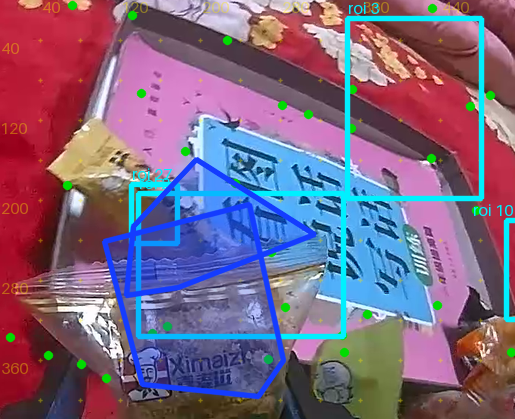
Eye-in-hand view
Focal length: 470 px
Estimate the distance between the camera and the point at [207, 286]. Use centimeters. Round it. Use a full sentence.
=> The estimated depth of the point at [207, 286] from the camera is 9 cm.
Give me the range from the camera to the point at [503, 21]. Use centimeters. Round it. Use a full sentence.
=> The depth of the point at [503, 21] is 87 cm.
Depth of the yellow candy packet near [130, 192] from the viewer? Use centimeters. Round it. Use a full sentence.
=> The camera sees the yellow candy packet near [130, 192] at a depth of 17 cm.
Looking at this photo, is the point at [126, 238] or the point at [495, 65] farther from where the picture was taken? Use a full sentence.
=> Between the point at [126, 238] and the point at [495, 65], the one lying at greater depth is the point at [495, 65].
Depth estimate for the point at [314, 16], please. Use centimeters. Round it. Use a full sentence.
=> From the viewpoint of this photo, the point at [314, 16] is 49 cm away.
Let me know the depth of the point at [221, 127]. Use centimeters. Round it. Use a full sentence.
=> From the viewpoint of this photo, the point at [221, 127] is 29 cm away.
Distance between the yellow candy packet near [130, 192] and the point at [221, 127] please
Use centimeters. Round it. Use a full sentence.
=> The yellow candy packet near [130, 192] and the point at [221, 127] are 13 cm apart.
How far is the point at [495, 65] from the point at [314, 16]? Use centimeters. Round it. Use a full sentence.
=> The Euclidean distance from the point at [495, 65] to the point at [314, 16] measures 58 cm.
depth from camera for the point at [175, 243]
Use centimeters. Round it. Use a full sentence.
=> The point at [175, 243] lies at roughly 18 cm from the camera.
